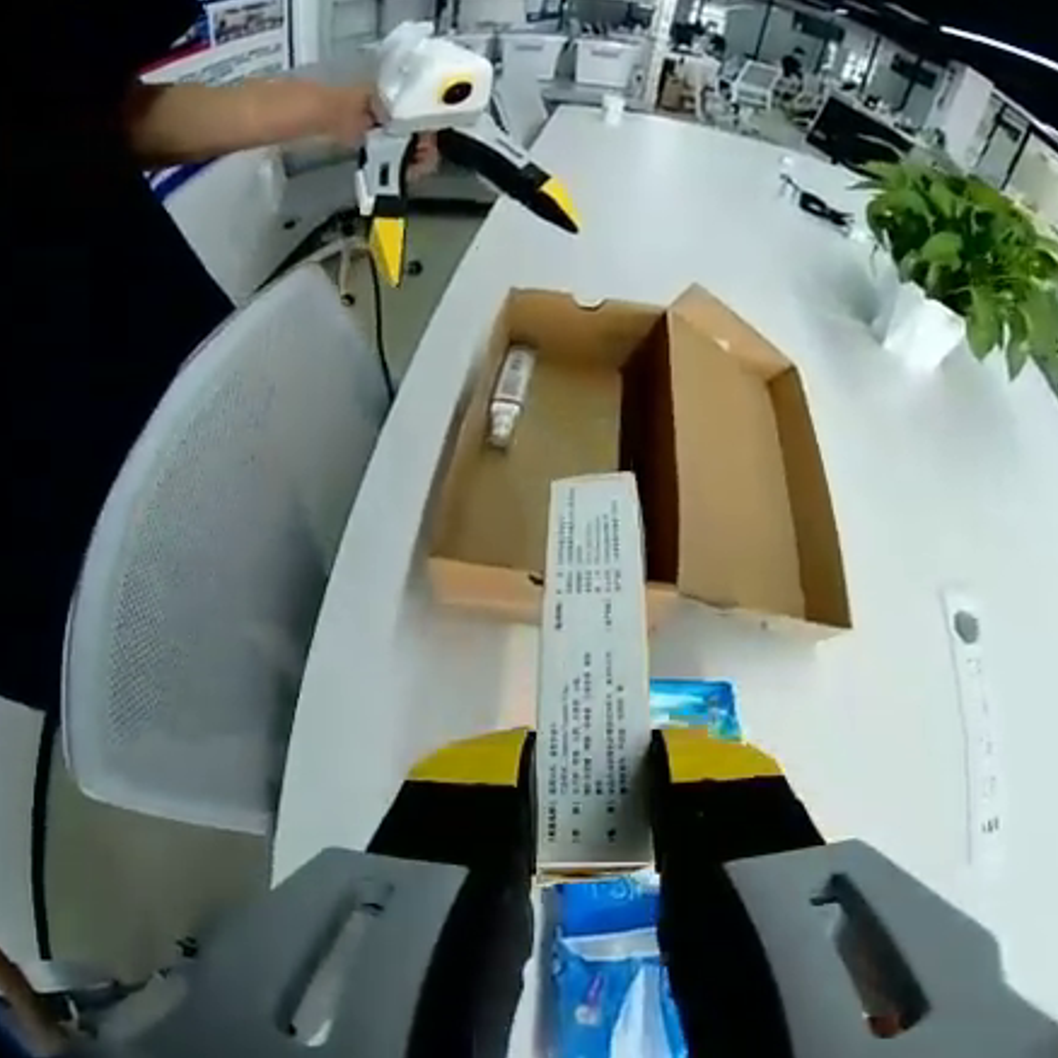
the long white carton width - 27 mm
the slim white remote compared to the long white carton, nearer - The long white carton
